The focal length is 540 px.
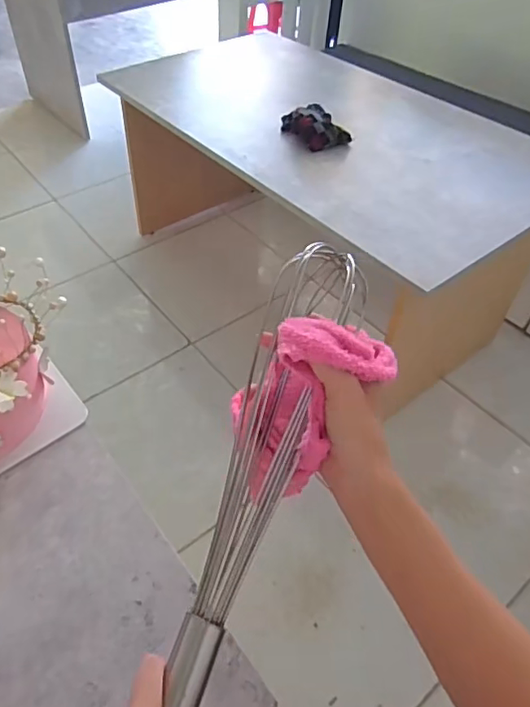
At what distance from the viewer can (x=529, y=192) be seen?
958 mm

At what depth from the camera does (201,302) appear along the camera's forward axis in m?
1.67

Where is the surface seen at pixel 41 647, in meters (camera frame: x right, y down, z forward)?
(-0.186, 0.242, 0.459)

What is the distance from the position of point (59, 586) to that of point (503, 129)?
3.680 feet

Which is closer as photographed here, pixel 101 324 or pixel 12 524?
pixel 12 524

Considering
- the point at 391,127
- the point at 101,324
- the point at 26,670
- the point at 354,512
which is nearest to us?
the point at 354,512

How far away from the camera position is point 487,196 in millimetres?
945

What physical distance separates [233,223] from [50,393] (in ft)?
3.56

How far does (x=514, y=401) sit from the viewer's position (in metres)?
1.37

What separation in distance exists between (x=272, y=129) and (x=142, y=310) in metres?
0.57

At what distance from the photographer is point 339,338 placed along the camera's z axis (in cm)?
35.3

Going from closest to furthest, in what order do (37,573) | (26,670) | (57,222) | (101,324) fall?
(26,670) < (37,573) < (101,324) < (57,222)

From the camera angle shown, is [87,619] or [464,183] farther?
[464,183]

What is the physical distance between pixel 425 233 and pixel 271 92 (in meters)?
0.65

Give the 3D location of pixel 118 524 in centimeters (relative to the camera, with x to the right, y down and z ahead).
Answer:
(-14.2, 16.3, 52.9)

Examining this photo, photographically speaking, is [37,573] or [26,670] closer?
[26,670]

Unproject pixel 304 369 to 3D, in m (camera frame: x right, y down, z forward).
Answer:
(0.025, 0.009, 0.354)

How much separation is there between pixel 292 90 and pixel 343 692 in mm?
1245

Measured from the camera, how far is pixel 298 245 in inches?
62.02

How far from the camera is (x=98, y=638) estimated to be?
46.8 centimetres

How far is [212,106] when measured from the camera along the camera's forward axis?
3.852 ft

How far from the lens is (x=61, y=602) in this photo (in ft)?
1.58

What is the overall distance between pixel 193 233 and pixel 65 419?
1090 millimetres
